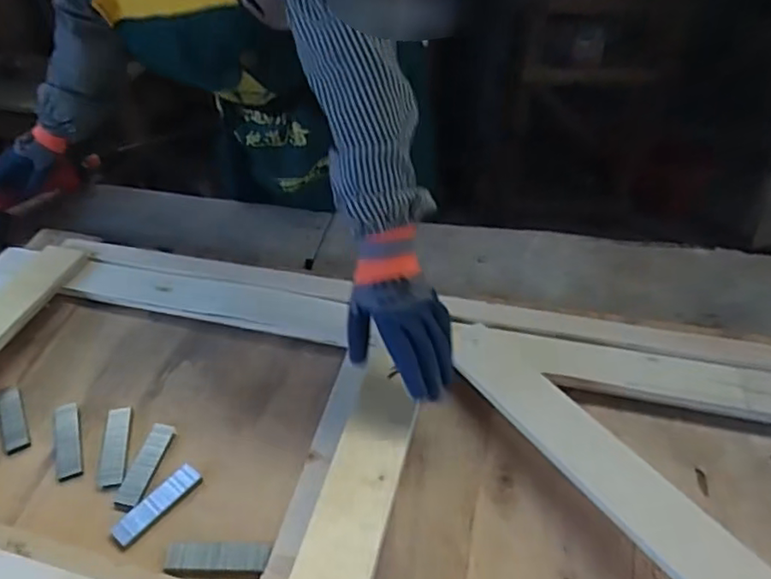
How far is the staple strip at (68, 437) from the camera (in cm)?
77.0
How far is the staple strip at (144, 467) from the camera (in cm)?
73.8
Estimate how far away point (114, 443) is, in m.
0.756
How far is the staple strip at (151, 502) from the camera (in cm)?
69.8
